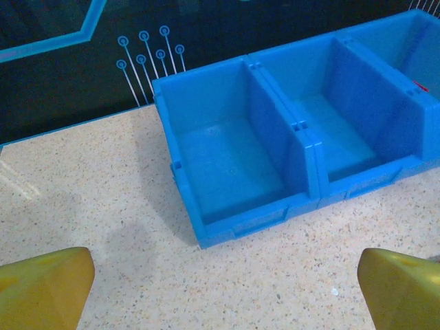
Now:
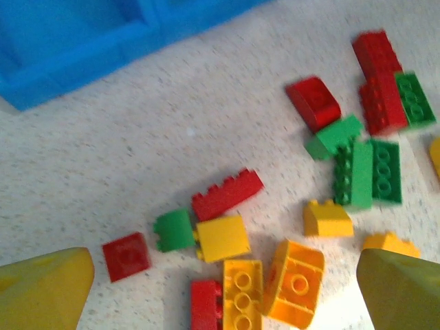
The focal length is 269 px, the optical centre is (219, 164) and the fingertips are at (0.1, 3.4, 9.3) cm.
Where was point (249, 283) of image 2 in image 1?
out of view
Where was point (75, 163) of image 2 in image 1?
[232, 300]
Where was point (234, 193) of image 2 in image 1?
out of view
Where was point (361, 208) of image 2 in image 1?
out of view
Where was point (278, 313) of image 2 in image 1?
out of view
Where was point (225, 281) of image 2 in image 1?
out of view
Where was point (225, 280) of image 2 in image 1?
out of view
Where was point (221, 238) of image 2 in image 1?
out of view
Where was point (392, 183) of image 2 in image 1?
out of view
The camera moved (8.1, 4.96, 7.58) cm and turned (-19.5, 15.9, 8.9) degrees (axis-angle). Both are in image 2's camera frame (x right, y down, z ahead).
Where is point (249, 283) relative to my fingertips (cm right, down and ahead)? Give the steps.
In image 1: out of view, so can't triangulate
Estimated depth ≈ 21.7 cm
Right of the camera = (x - centre x) × depth / focal length = (249 - 219) × 21.7 / 269 = 2.4 cm
Down from the camera = (y - centre y) × depth / focal length = (283 - 164) × 21.7 / 269 = 9.6 cm
Offset = (right, down, depth) - fingertips = (2.4, 9.6, 21.7) - (0.1, 3.4, 9.3) = (2.3, 6.2, 12.4) cm
Between the fingers? no
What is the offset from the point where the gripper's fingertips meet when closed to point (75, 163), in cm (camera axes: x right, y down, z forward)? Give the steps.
In image 1: (232, 300)
Lens distortion: small
Corrected for the turn = (232, 300) rotated by (19.5, -15.9, -8.9) degrees = (171, 202)
Disparity in x = 171 - 75 = 96 px
Pixels from centre = 171 - 219 = -48 px
Depth = (focal length × move right - pixels from centre × move ahead) / disparity = (269 × 8.1 - (-48) × 7.58) / 96 = (2178.9 - (-363.84)) / 96 = 2542.74 / 96 = 26.5 cm
Right of the camera ≈ -14.4 cm
Down from the camera ≈ -0.1 cm
Offset = (right, down, depth) - fingertips = (-14.4, -0.1, 26.5) - (0.1, 3.4, 9.3) = (-14.5, -3.5, 17.2) cm
Between the fingers? no
